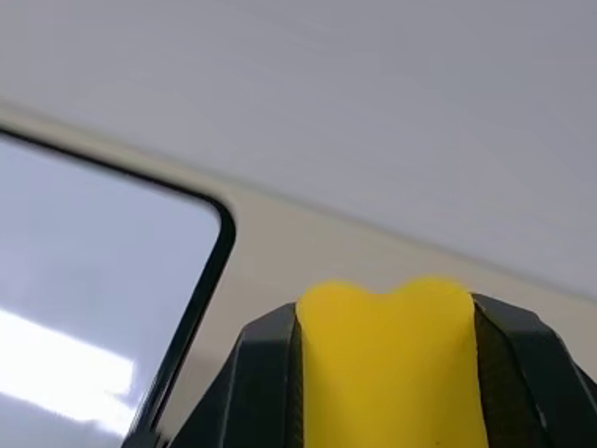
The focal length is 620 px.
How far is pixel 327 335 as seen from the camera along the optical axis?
0.304 feet

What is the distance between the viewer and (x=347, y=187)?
0.412 metres

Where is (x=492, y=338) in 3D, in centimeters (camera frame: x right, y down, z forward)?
(2.7, 1.6, 8.3)

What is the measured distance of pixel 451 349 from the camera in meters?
0.090

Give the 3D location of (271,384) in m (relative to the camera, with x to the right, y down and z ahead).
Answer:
(-0.003, 0.019, 0.072)

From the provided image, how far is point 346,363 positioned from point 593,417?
0.035m

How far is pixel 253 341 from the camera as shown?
3.23 inches

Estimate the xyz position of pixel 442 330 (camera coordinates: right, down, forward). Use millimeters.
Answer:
(22, 16, 92)

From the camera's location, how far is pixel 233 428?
6.5 centimetres

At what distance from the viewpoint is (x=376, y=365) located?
89 mm

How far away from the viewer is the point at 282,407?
0.067 metres

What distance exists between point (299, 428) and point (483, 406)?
0.027 metres

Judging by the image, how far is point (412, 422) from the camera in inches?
3.28

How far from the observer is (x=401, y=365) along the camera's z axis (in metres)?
0.089
